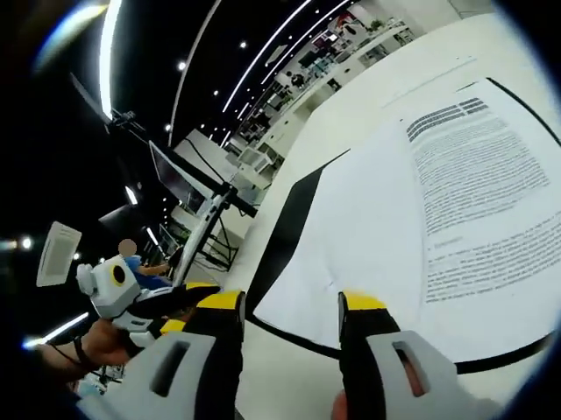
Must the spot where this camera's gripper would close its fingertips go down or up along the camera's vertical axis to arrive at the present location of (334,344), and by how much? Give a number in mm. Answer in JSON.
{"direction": "down", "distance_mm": 46}

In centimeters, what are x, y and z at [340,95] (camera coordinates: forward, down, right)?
(68.6, -53.1, 23.9)

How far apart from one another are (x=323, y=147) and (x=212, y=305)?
17.54 inches

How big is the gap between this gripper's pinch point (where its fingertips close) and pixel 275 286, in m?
0.135

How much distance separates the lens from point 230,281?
42.9cm

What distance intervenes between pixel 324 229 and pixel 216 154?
4.711 metres

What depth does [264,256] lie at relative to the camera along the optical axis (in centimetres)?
35.3

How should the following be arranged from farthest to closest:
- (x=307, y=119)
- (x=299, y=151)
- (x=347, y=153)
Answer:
(x=307, y=119) → (x=299, y=151) → (x=347, y=153)

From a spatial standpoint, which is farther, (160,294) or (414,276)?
(160,294)

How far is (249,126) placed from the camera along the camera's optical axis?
4.816 meters

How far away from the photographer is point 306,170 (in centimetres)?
45.0

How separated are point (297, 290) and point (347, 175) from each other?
7.21 inches

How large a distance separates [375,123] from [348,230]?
237 mm

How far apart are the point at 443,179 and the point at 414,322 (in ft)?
0.403

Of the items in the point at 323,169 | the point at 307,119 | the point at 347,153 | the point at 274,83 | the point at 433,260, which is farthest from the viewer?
the point at 274,83

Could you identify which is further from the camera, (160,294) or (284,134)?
(284,134)

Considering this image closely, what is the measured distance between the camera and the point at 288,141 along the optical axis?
2.575 m

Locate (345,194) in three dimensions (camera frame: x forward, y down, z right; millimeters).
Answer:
(248, -27, 81)

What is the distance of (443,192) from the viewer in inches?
4.57

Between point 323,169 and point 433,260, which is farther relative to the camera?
point 323,169

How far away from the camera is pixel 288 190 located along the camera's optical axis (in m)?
0.462

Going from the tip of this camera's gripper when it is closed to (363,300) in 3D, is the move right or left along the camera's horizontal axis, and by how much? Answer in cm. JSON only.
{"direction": "right", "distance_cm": 3.8}

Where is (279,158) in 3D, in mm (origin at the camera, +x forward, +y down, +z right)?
(3201, -982, -143)

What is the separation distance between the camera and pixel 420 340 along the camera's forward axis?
46 mm

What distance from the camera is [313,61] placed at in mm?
3956

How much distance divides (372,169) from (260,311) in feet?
0.829

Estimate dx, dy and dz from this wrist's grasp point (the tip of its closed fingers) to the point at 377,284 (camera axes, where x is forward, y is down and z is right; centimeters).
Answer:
(0.4, -0.4, 6.9)
